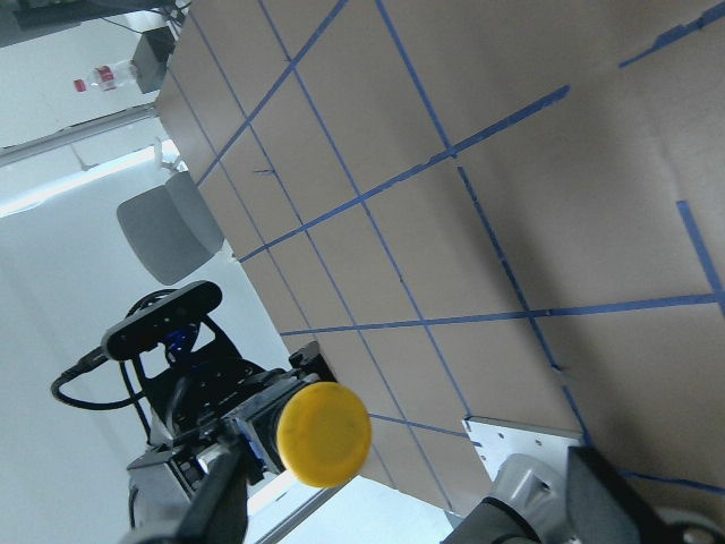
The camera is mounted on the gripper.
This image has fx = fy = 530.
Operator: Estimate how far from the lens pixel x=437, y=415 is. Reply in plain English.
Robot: The camera is separated from pixel x=437, y=415 by 1.061 m.
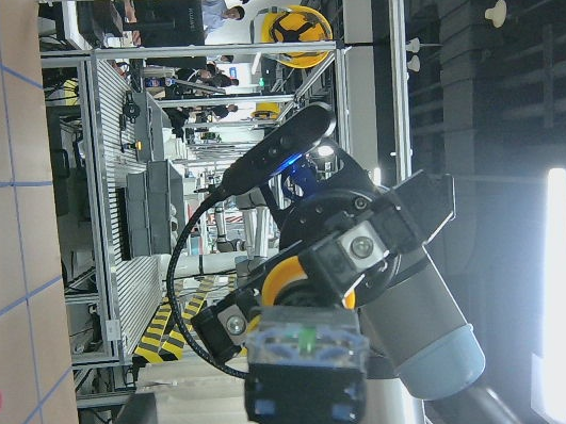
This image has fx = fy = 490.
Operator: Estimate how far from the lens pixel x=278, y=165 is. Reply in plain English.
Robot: The camera is separated from pixel x=278, y=165 by 0.318 m.
